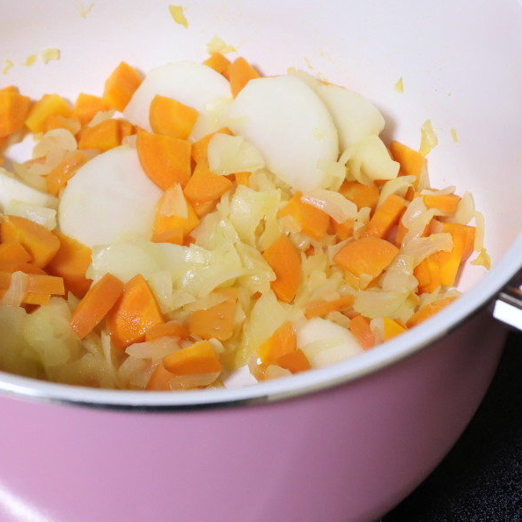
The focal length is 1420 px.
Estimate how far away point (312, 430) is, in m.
0.342
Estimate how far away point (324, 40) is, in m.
0.480
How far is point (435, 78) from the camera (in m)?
0.454
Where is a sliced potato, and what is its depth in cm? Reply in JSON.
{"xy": [286, 128], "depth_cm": 47.3}
